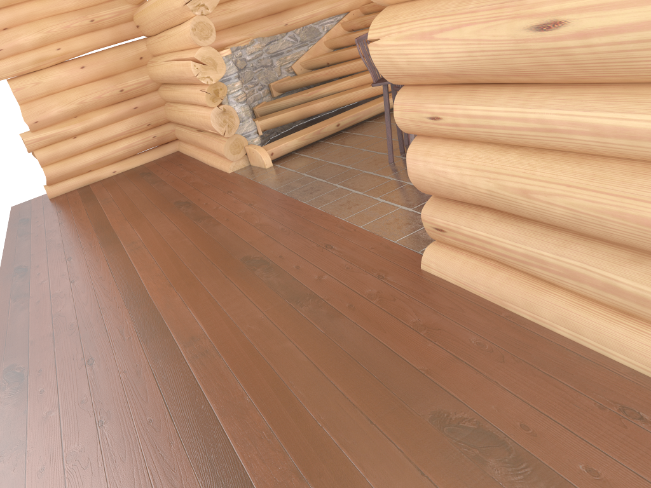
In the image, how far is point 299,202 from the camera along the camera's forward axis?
18.8 ft

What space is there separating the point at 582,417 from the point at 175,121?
28.1ft

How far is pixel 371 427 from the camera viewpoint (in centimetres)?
256

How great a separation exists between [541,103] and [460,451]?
4.93 ft

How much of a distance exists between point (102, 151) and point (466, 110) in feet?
27.2

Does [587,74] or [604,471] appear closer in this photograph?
[604,471]

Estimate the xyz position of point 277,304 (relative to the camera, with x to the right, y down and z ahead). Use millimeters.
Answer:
(-330, 418, 3878)

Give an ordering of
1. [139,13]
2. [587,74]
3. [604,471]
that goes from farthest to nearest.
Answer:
[139,13] → [587,74] → [604,471]

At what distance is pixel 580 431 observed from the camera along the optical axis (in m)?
2.22

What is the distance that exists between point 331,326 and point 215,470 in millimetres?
1131

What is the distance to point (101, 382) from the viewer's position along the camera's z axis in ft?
11.8

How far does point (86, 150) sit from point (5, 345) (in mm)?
5854

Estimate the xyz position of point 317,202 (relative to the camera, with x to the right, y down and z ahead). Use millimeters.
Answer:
(-78, -411, 5566)

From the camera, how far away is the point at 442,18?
8.87 feet

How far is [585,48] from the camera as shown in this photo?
2053mm

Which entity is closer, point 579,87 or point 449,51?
point 579,87

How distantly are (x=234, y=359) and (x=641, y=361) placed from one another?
215cm

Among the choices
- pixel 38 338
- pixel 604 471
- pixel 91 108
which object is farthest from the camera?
pixel 91 108

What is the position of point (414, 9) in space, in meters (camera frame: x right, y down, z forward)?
(0.47, -1.23, 2.94)

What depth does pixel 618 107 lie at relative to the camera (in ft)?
6.90

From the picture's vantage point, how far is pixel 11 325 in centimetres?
491

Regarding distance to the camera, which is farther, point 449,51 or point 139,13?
point 139,13

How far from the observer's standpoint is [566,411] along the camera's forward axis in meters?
2.33
